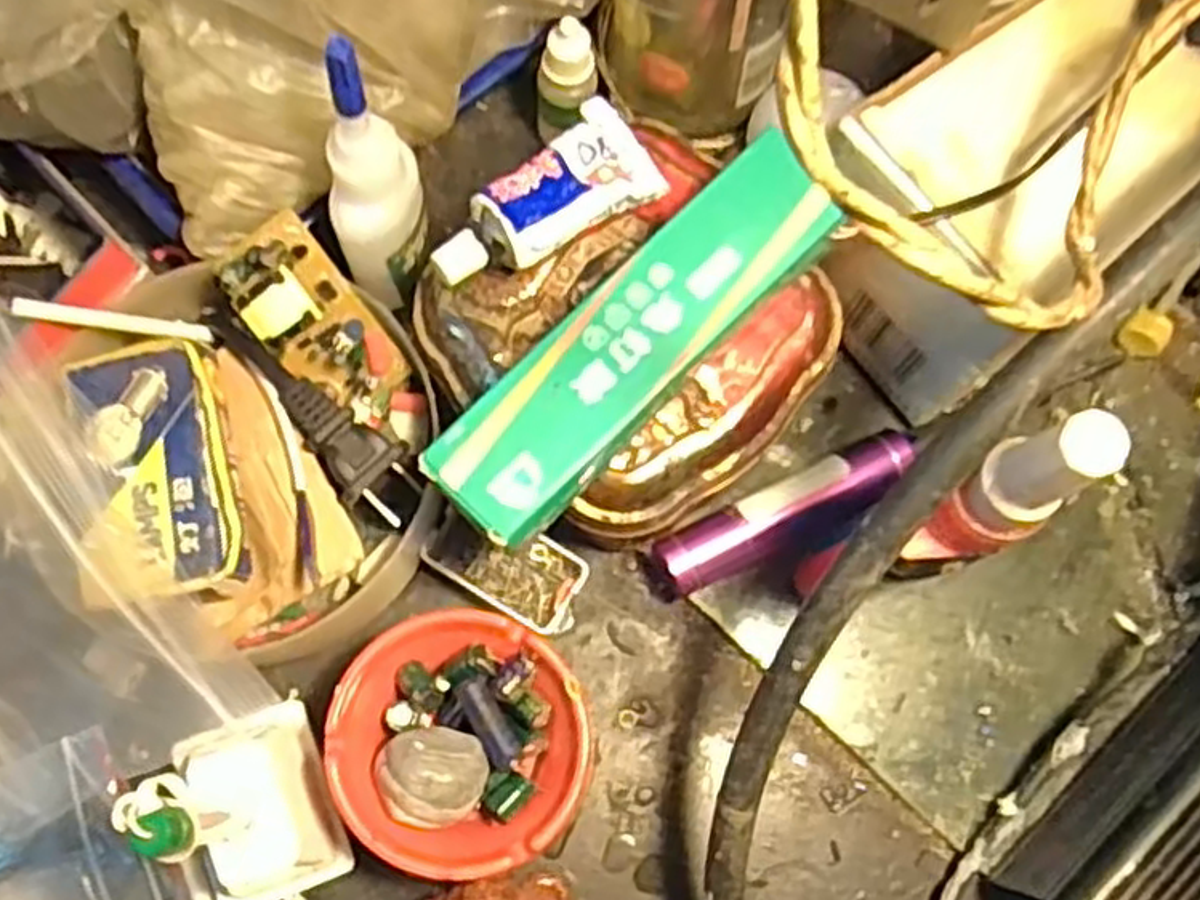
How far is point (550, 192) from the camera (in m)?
0.312
